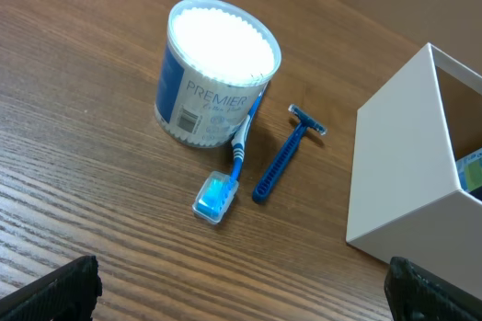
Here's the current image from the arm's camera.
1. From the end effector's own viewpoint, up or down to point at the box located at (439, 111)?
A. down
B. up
B.
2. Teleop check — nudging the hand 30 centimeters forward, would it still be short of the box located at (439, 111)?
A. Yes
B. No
B.
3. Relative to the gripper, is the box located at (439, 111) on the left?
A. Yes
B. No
B.
